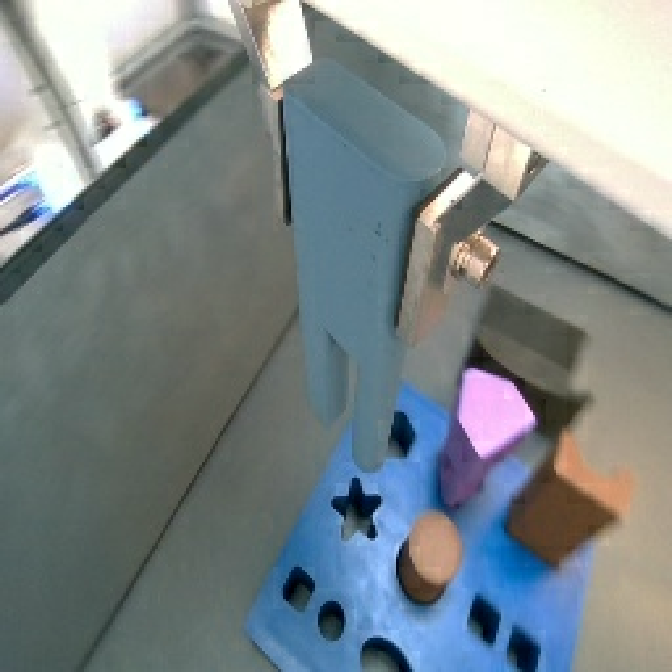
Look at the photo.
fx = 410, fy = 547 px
[request] The spot at pixel <119, 473> to the spot at pixel <421, 116>, how far, in inches?
[reply] Around 21.7 in.
[request] How far does the camera sit from the spot at pixel <431, 494>, in inches?
[reply] It's about 14.9 in away.
[request] Estimate the real-world distance between the spot at pixel <633, 631> and the spot at pixel <431, 494>. (in inches)
[reply] Roughly 8.0 in in a straight line.
[request] Is the spot at pixel <119, 444> more than 30 in from where the picture was taken? Return a boolean.
[reply] false
[request] How far off is the spot at pixel <103, 426> from whoever took this picture, in inches?
[reply] Roughly 14.9 in.
[request] Does the spot at pixel <421, 116> lie farther from the camera than the spot at pixel <119, 473>? Return a boolean.
[reply] true
